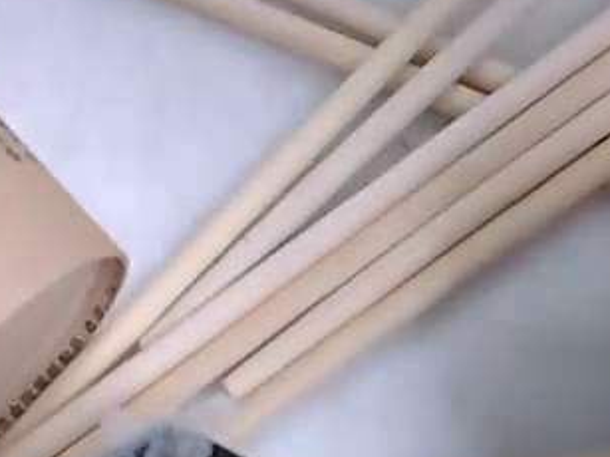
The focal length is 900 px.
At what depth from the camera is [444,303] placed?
0.151 meters

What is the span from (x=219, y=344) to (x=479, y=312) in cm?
4.3

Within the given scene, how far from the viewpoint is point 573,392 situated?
0.481 ft

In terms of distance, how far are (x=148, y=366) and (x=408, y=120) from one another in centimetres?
6.0

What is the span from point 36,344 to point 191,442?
2.8 cm

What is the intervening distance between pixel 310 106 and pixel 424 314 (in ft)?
0.139

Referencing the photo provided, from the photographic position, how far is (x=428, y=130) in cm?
16.0

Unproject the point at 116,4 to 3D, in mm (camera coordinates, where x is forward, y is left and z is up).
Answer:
(170, 36, 42)

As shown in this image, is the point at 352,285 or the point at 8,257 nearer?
the point at 8,257

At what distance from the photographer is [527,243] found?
6.04 inches

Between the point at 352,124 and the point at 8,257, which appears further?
the point at 352,124

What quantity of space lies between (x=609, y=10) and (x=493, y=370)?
2.45 inches

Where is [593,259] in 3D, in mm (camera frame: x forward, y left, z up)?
(152, -47, -5)

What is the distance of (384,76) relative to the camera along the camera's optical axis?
0.157m

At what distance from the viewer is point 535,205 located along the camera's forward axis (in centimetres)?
14.6

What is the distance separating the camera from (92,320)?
14.6 cm

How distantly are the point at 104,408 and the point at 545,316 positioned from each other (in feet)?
0.242

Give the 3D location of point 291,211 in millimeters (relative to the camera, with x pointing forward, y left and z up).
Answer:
(151, 2, 3)

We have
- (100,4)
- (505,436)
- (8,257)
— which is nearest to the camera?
(8,257)

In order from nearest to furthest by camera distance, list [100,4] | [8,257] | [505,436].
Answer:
[8,257], [505,436], [100,4]

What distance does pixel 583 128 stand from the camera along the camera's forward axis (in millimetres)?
149

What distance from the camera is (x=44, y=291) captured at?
11.1 cm
